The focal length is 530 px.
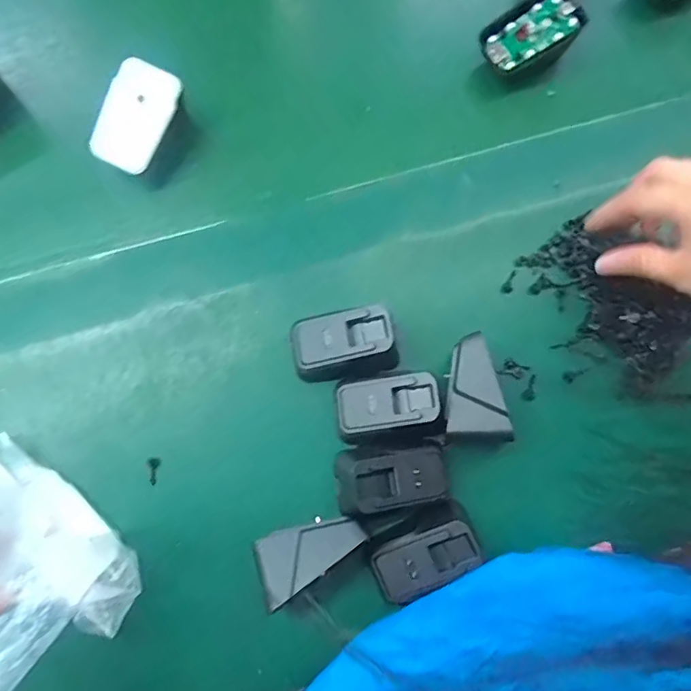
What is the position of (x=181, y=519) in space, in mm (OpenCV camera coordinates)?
(-102, 107, 328)

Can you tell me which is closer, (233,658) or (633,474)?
(233,658)

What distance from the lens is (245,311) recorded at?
1.174 ft

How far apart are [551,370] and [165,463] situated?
26.2cm

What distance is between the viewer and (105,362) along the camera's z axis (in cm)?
34.5

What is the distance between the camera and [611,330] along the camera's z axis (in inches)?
14.25

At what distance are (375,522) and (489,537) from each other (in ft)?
0.245

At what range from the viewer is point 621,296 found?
36.6 centimetres

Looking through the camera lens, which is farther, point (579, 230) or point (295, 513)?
point (579, 230)

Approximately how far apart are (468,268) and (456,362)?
7.3 centimetres

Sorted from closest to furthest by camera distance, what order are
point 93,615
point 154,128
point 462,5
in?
point 93,615, point 154,128, point 462,5

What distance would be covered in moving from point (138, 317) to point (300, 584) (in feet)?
0.654

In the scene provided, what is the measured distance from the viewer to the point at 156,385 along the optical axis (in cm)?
34.4

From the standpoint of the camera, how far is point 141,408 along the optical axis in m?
0.339

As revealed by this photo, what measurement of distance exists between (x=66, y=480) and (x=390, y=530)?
200 millimetres

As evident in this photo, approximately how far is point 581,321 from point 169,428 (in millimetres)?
285

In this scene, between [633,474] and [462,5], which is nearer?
[633,474]

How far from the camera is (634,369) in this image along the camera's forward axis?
0.358 m

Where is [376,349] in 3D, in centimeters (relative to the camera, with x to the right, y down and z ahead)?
(1.9, 0.2, 32.0)

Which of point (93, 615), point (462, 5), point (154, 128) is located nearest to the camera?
point (93, 615)

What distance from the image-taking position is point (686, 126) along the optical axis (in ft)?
1.466

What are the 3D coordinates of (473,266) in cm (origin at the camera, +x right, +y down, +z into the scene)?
(8.7, -5.3, 36.0)

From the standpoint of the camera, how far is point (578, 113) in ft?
1.362
